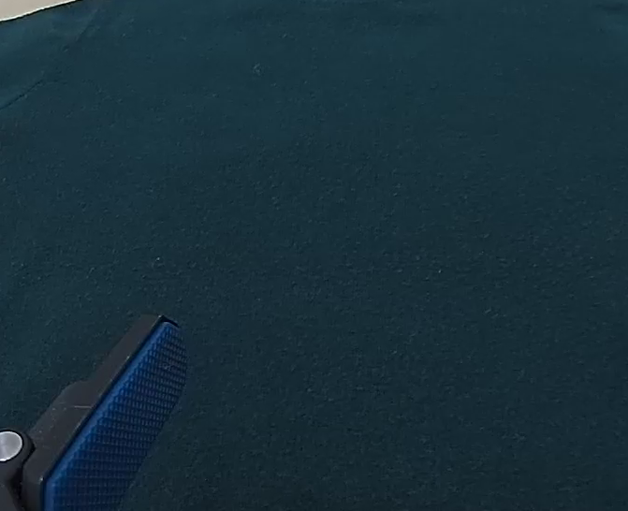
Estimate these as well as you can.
**Question:** How far does the camera sit from point (337, 173)? Tell me briefly.
**Answer:** It's roughly 28.0 centimetres from the lens.

**Question:** When you look at this photo, can you tell me which of the two, point (131, 21) or point (299, 199), is positioned farther away from the camera that took it? Tell me briefly.
**Answer:** Point (131, 21) is farther.

**Question:** How far away from the viewer does point (482, 299) sit? Tell me briefly.
**Answer:** 23.2 centimetres or so.

**Question:** please estimate depth for point (216, 198)
Tell me briefly.
**Answer:** Close to 28.1 centimetres.

**Question:** please estimate depth for point (256, 299)
Tell me briefly.
**Answer:** 24.8 centimetres or so.

